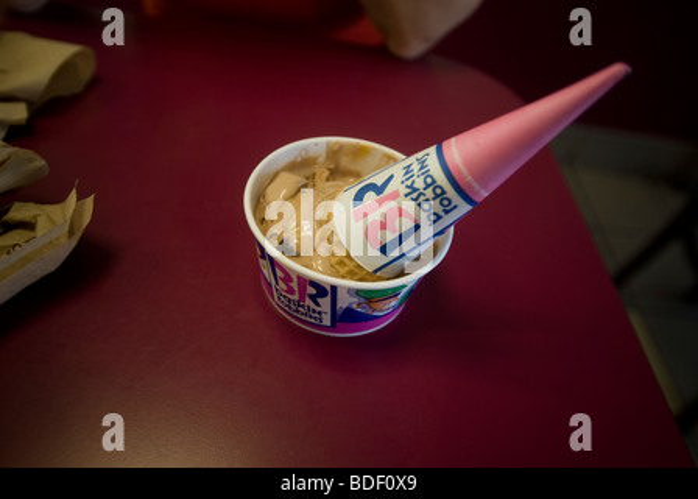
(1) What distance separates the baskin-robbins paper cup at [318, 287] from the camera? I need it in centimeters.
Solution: 25.7
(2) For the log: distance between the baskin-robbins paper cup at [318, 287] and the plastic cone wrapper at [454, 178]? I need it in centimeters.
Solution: 7.2
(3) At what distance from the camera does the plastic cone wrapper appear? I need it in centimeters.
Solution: 24.5
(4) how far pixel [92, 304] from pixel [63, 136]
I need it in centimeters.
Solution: 12.7
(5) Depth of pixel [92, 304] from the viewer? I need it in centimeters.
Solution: 28.5
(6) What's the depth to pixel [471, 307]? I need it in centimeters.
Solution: 30.8
